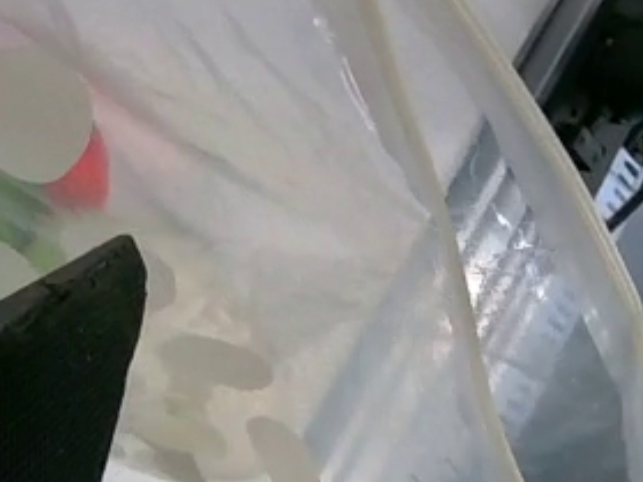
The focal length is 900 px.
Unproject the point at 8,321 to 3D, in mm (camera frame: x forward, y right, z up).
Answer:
(111, -36, -9)

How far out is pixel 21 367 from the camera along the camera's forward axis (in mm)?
110

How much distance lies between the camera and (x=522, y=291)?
544 mm

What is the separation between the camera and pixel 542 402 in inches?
22.55

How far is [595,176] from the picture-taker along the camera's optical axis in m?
0.555

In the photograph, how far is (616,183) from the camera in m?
0.584

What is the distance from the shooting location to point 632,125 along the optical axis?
1.861 ft

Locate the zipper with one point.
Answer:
(448, 213)

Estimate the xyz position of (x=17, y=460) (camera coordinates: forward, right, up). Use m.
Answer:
(0.111, -0.034, -0.025)

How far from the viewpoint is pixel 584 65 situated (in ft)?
1.740

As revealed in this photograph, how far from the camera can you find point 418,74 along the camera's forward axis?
468 mm
